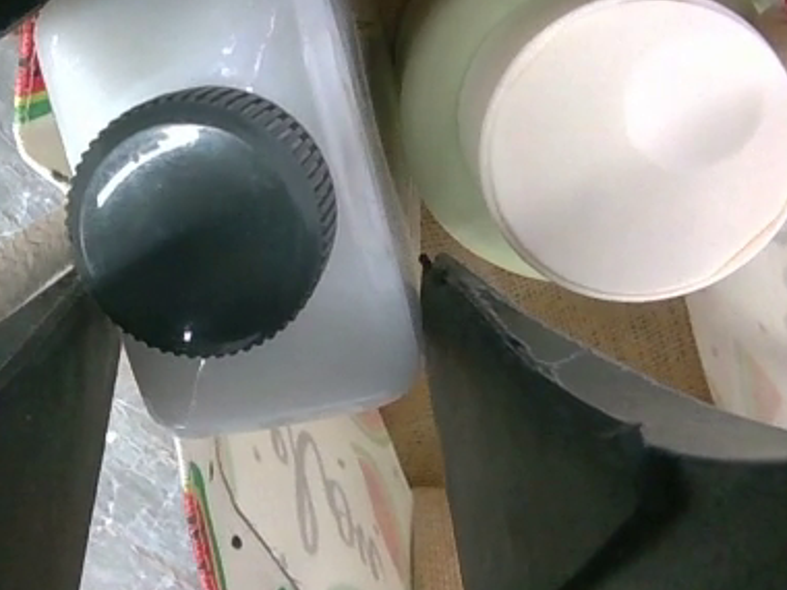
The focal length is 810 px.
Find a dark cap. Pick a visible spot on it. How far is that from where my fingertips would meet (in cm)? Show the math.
Where the fingertips would meet: pixel (269, 276), depth ≈ 14.9 cm
Dark cap: pixel (218, 203), depth ≈ 10.7 cm
Ahead = object depth - fingertip depth = 10.7 - 14.9 = -4.2 cm
Right of the fingertips ≈ -0.6 cm
Down from the fingertips ≈ -1.4 cm
Total distance = √(ahead² + right² + down²) = √((-4.2)² + (-0.6)² + (-1.4)²) = 4.5 cm
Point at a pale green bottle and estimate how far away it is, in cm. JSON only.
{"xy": [611, 129], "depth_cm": 11.8}
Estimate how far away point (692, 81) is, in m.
0.115
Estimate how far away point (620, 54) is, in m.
0.116
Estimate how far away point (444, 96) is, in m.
0.141
